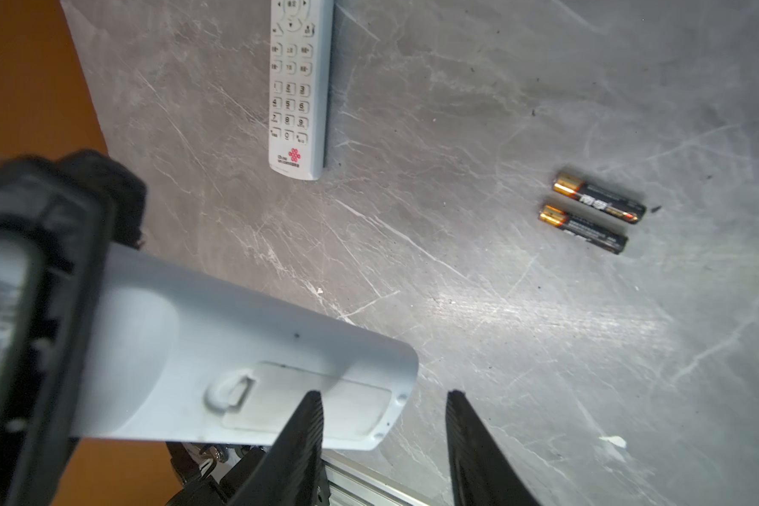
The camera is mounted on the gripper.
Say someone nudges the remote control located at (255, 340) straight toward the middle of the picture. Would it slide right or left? right
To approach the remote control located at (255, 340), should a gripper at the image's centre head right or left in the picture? left
